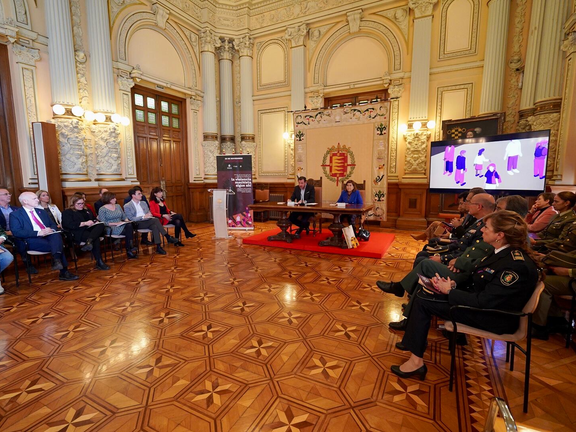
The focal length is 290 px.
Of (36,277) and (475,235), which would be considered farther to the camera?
(36,277)

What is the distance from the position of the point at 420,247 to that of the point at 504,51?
4585 millimetres

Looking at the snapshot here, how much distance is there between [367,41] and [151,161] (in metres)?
6.34

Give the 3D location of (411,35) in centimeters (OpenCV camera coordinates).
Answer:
(296, -434, 697)

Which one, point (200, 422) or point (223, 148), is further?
point (223, 148)

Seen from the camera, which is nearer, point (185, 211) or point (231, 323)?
point (231, 323)

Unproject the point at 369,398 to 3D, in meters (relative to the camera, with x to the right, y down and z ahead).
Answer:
(0.49, 1.10, 1.74)

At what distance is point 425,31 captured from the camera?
6.71m

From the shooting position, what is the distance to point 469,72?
6542mm

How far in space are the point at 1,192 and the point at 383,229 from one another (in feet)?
22.9

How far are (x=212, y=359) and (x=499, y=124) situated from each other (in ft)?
22.8

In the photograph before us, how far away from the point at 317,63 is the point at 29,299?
7.99 metres

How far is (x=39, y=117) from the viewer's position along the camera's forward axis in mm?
5067

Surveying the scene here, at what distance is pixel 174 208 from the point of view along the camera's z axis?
8048 millimetres

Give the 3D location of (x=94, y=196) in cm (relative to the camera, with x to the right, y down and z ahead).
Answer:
(-376, -38, 558)

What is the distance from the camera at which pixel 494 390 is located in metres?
1.80

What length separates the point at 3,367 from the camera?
2.05 metres

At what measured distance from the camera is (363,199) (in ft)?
22.5

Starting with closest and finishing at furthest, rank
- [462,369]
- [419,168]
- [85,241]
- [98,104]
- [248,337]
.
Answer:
[462,369] → [248,337] → [85,241] → [98,104] → [419,168]

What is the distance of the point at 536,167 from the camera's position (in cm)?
508

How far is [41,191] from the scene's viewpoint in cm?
400

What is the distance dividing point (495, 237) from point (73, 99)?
670 cm

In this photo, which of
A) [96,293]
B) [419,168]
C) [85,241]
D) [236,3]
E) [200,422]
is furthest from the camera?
[236,3]
